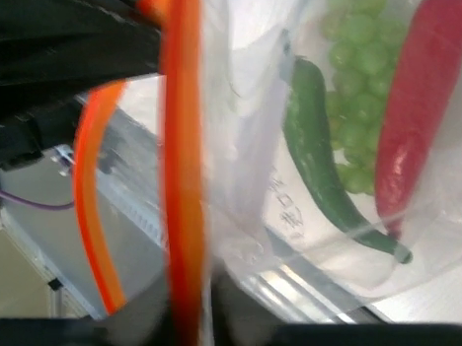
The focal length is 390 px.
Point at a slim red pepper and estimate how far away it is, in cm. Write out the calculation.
Location: (443, 24)
Edges: (389, 92), (444, 111)
Apparent size = sqrt((444 - 389)**2 + (111 - 92)**2) = 58 px
Real size ~ 3.7 cm
Distance from the camera = focal length * real size / apparent size = 390 * 3.7 / 58 = 24.9 cm
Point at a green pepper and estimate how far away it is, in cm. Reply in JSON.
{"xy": [307, 135], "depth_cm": 32.4}
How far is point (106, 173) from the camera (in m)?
0.573
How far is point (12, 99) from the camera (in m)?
0.147
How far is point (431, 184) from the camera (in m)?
0.282
